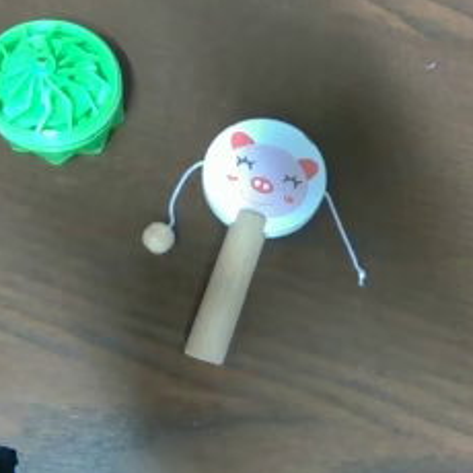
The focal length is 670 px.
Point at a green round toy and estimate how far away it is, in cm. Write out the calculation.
Position in the image: (48, 81)
Endpoints: (49, 19), (49, 161)
Size in pixels = 161 − 19 = 142 px
Real size ≈ 5.4 cm
Distance = focal length × real size ÷ size in pixels = 670 × 5.4 ÷ 142 = 25.5 cm
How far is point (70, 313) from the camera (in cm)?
25.1
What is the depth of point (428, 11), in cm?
31.8
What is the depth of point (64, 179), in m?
0.26
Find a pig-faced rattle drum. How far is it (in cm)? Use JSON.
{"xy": [264, 165], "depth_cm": 27.0}
